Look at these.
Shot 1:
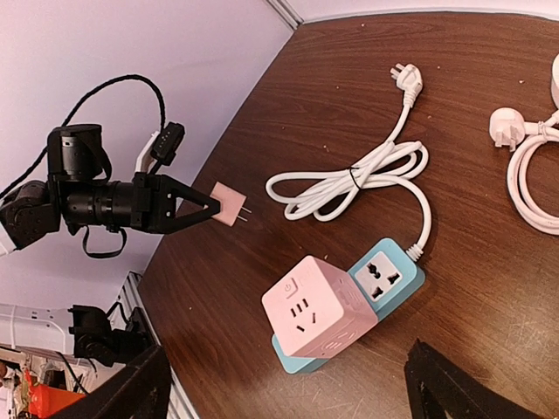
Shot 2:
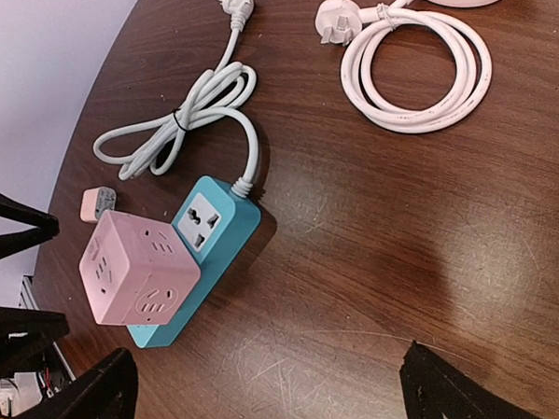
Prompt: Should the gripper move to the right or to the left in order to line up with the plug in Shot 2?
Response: left

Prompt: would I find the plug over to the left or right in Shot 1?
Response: right

